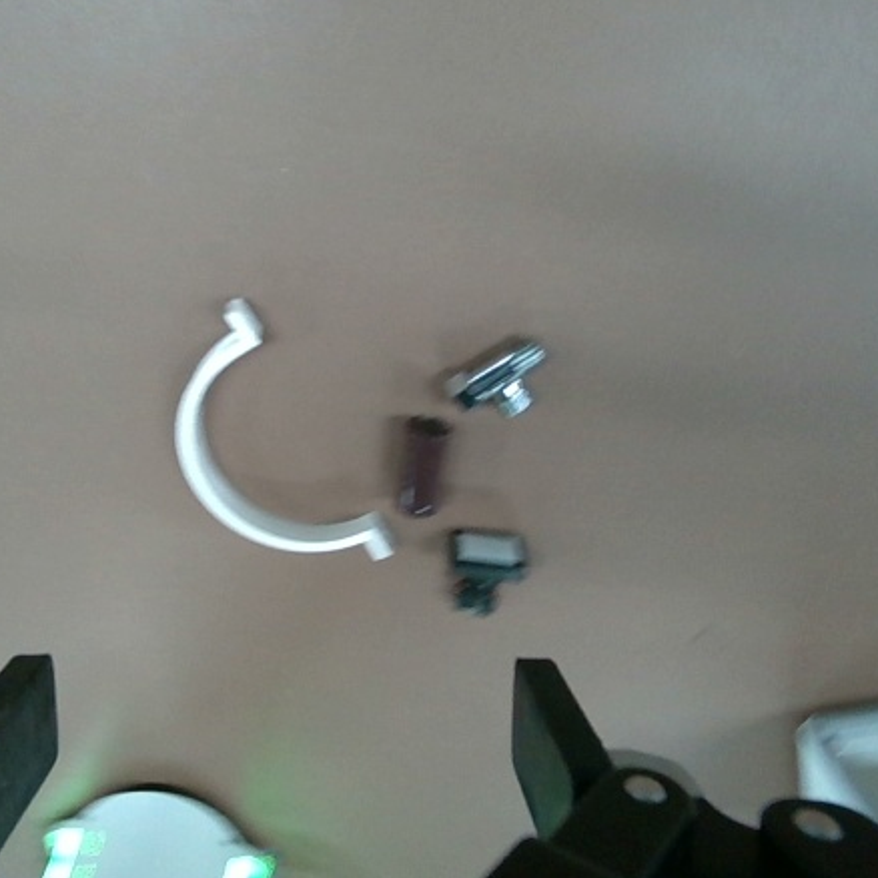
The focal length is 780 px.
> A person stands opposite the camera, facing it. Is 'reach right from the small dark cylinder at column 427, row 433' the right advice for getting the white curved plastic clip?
yes
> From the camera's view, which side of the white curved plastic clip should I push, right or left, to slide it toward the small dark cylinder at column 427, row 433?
left
